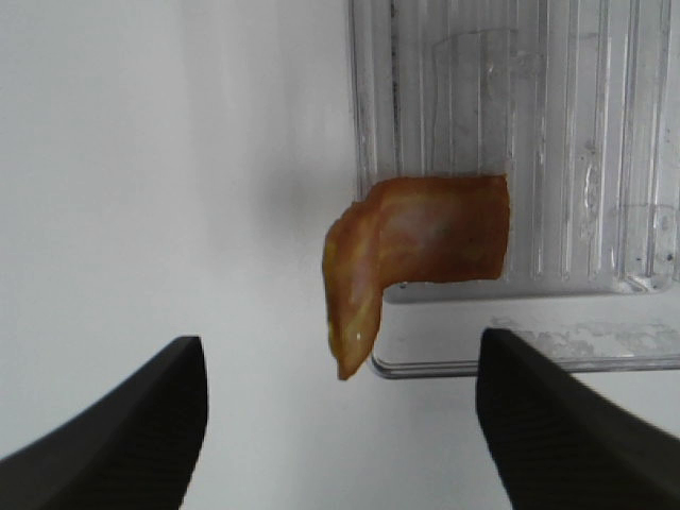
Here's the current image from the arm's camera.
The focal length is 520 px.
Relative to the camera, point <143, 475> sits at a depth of 86 mm.
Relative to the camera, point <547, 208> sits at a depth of 209 mm.
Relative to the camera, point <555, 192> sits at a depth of 208 mm.
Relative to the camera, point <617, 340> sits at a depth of 183 mm.
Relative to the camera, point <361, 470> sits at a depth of 238 mm.
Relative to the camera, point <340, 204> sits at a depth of 212 mm.
